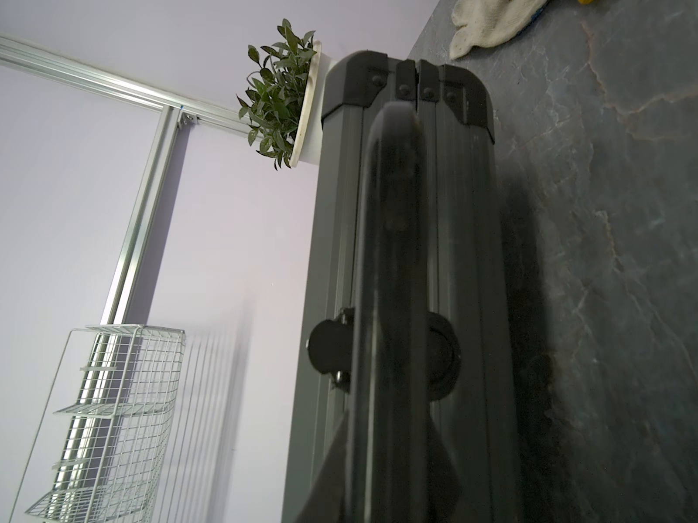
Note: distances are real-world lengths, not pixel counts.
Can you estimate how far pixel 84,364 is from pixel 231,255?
Somewhere around 284 mm.
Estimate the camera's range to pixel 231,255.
658 mm from the camera.
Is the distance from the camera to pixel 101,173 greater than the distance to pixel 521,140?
Yes.
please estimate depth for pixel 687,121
Depth: 116 mm.
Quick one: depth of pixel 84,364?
536 mm or so.
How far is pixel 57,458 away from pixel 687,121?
Roughly 793 mm in a straight line.
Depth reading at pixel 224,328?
That's 624 mm.
